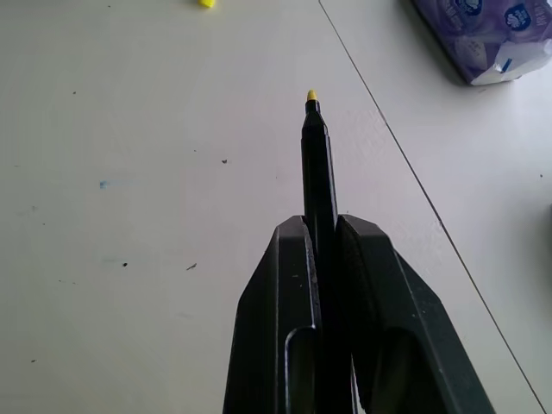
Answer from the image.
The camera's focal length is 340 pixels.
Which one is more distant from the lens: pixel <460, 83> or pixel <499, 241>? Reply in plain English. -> Pixel <460, 83>, I'd say.
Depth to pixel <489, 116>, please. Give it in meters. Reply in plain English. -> 0.28 metres.
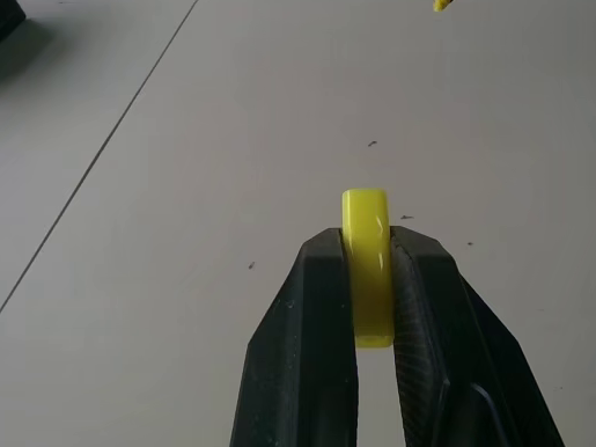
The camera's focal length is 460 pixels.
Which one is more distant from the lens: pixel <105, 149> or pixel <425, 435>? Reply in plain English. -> Pixel <105, 149>, I'd say.
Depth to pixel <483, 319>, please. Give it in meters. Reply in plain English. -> 0.07 metres.
